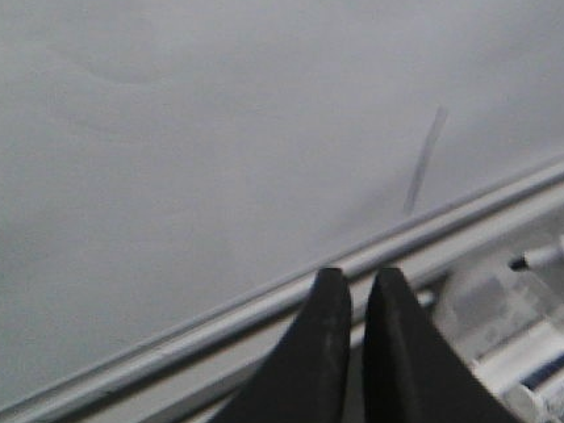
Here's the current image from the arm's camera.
* **fingertip plane to the stroke located at x=423, y=164:** 20.6 cm
* **lateral correction for the stroke located at x=423, y=164:** right: 3.5 cm
